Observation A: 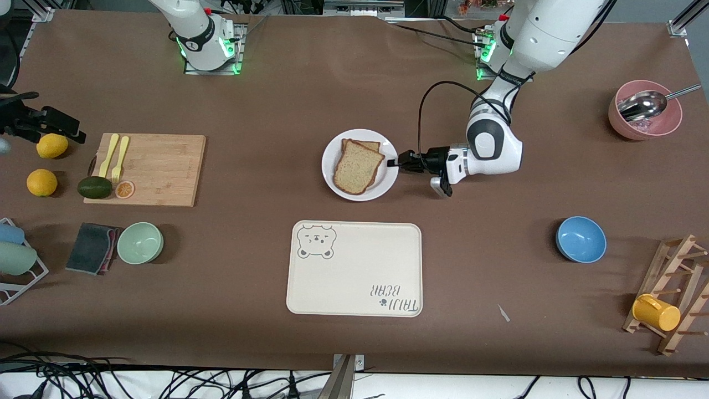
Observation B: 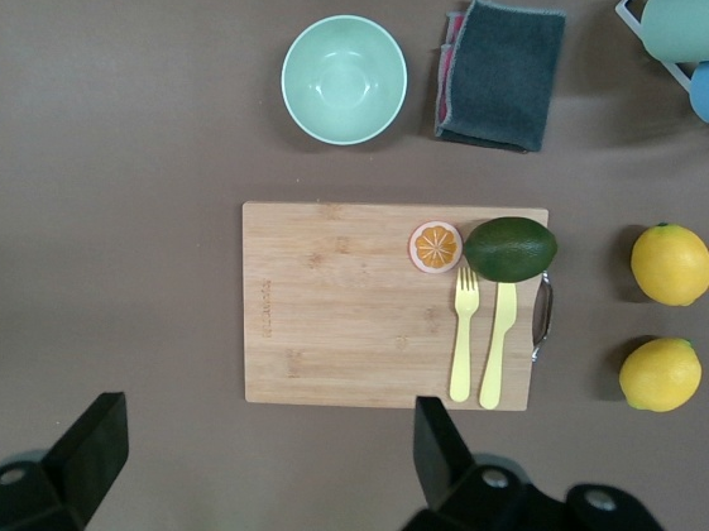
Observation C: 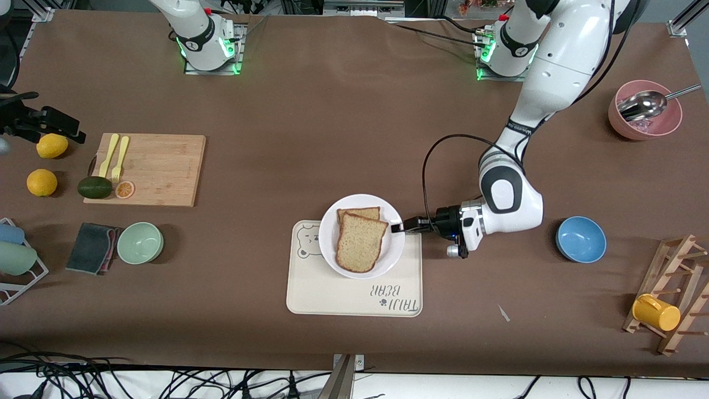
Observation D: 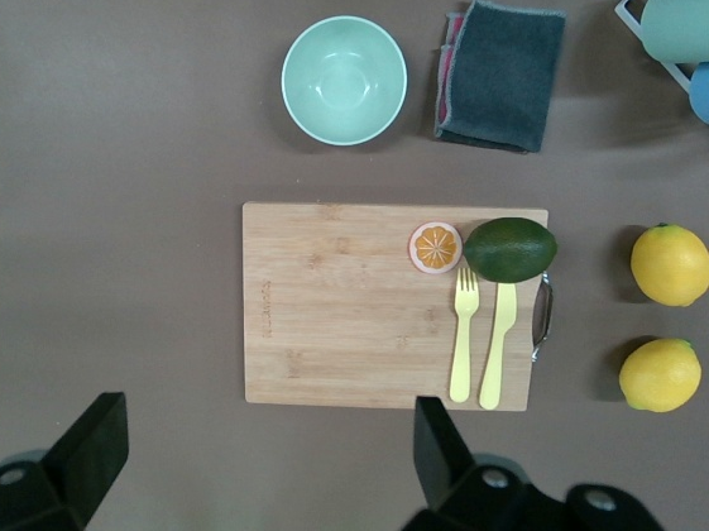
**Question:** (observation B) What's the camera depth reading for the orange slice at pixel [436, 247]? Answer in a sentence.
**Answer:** It's 0.534 metres away.

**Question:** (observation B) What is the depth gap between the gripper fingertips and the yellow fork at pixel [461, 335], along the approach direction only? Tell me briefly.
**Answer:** Approximately 0.378 metres.

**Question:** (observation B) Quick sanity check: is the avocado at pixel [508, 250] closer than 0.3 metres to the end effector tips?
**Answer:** no

